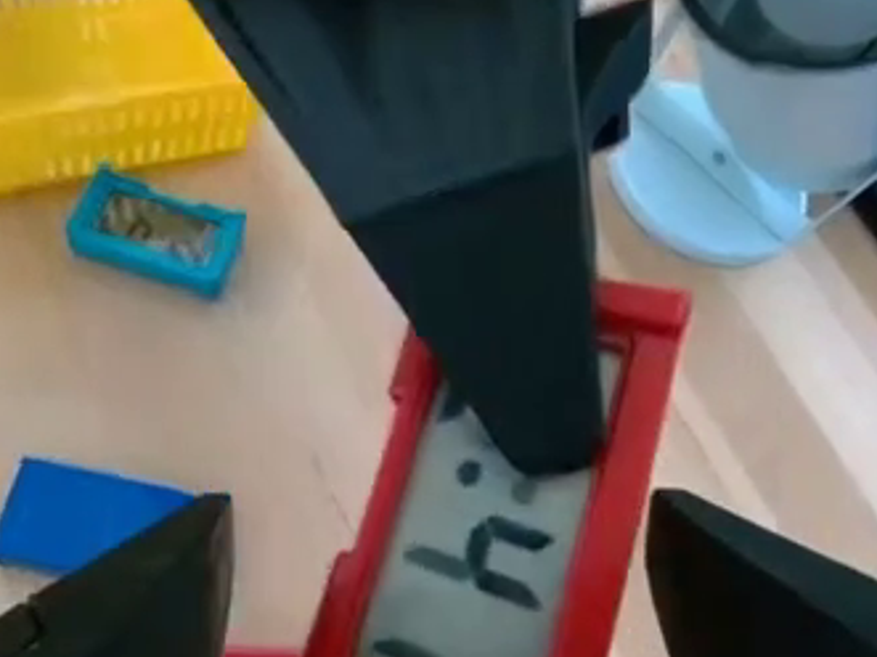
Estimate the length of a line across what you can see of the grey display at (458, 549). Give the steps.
Actual size: about 2.0 cm
Opposite edges: (395, 530), (564, 583)
Size in pixels = sqrt((564 - 395)^2 + (583 - 530)^2) = 177 px
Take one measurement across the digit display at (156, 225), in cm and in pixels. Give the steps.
Actual size: about 4.3 cm
Opposite edges: (105, 207), (209, 245)
Size in pixels = sqrt((209 - 105)^2 + (245 - 207)^2) = 111 px
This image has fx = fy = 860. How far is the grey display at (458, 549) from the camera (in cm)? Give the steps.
Depth = focal length * actual size / size in pixels = 860 * 2.0 / 177 = 9.7 cm
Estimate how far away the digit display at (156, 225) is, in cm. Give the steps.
Depth = focal length * actual size / size in pixels = 860 * 4.3 / 111 = 33.3 cm
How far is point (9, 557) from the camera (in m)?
0.272
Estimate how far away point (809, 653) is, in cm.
7.3
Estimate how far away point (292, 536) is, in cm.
30.8
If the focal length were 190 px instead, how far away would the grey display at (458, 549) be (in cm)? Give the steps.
Depth = focal length * actual size / size in pixels = 190 * 2.0 / 177 = 2.1 cm
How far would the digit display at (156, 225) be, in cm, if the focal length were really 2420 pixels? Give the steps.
Depth = focal length * actual size / size in pixels = 2420 * 4.3 / 111 = 93.7 cm
